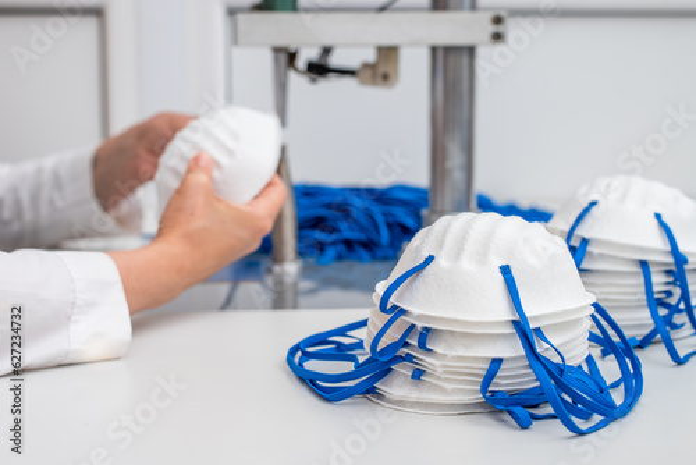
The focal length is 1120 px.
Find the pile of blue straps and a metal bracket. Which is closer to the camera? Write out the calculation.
Pile of blue straps: pixel (368, 220), depth ≈ 130.2 cm
Metal bracket: pixel (369, 28), depth ≈ 102.6 cm
Depths: 102.6 < 130.2
Answer: metal bracket
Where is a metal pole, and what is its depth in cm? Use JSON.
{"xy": [287, 216], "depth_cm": 112.4}
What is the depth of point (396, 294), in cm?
75.3
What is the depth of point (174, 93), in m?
1.766
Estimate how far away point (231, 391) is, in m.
0.783
